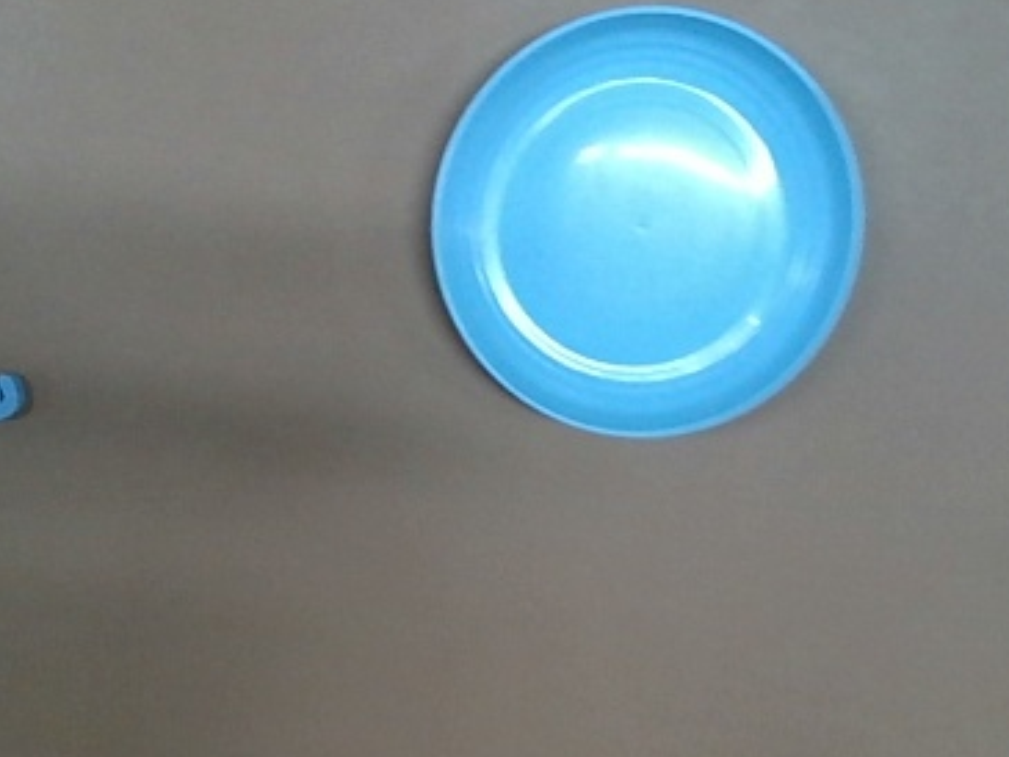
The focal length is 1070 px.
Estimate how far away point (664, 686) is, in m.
0.568
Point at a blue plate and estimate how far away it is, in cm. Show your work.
Pixel: (651, 194)
Edge pixels: (432, 222), (863, 222)
Size in pixels = 863 - 432 = 431 px
Real size ~ 19.8 cm
Distance from the camera = focal length * real size / size in pixels = 1070 * 19.8 / 431 = 49.2 cm
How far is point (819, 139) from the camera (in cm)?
48.9
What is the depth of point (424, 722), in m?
0.577
